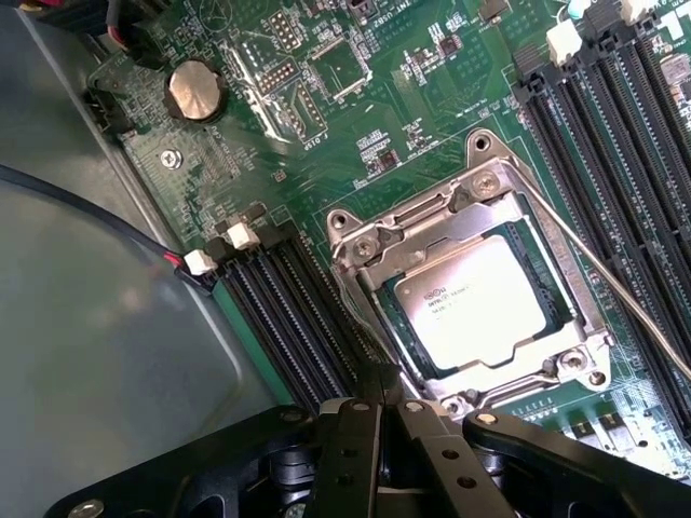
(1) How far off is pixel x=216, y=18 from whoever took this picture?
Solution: Depth: 5.9 in.
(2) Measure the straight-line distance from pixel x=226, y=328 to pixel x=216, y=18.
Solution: I'd say 4.6 in.
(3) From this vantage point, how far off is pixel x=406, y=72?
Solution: Pixel x=406, y=72 sits about 5.6 in away.
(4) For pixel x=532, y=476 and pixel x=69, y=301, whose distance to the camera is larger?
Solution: That's pixel x=69, y=301.
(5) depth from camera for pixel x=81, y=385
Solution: That's 4.5 in.
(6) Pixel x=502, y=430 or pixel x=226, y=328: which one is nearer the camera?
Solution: That would be pixel x=502, y=430.
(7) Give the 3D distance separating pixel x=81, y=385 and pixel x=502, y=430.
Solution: About 4.3 in, straight-line.
